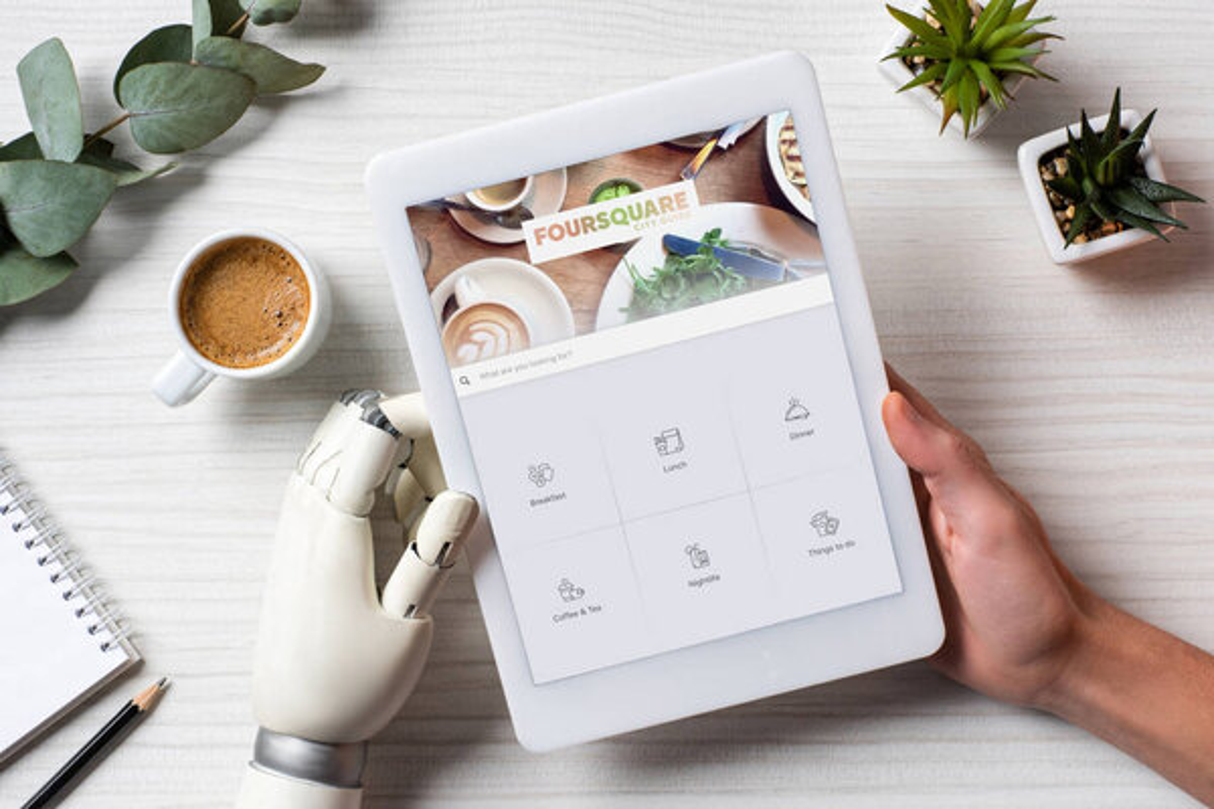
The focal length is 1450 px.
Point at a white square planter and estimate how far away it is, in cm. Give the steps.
Pixel: (1047, 211)
Endpoints: (1077, 261), (1093, 120)
Size in the image = √((1093 − 1077)² + (261 − 120)²) = 142 px
Actual size ≈ 6.1 cm
Distance = focal length × actual size / size in the image = 1450 × 6.1 / 142 = 62.3 cm
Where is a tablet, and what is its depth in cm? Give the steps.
Pixel: (658, 399)
Endpoints: (585, 108), (737, 702)
Size in the image = √((737 − 585)² + (702 − 108)²) = 613 px
Actual size ≈ 23.5 cm
Distance = focal length × actual size / size in the image = 1450 × 23.5 / 613 = 55.6 cm
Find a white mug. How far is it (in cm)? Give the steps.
Pixel: (207, 371)
Endpoints: (152, 387), (318, 272)
Size in the image = √((318 − 152)² + (387 − 272)²) = 202 px
Actual size ≈ 8.5 cm
Distance = focal length × actual size / size in the image = 1450 × 8.5 / 202 = 61.0 cm
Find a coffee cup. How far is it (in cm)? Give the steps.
Pixel: (241, 312)
Endpoints: (152, 389), (306, 257)
Size in the image = √((306 − 152)² + (389 − 257)²) = 203 px
Actual size ≈ 8.5 cm
Distance = focal length × actual size / size in the image = 1450 × 8.5 / 203 = 60.7 cm
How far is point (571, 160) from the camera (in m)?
0.55
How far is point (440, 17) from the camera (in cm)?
64.4
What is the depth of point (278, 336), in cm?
61.4
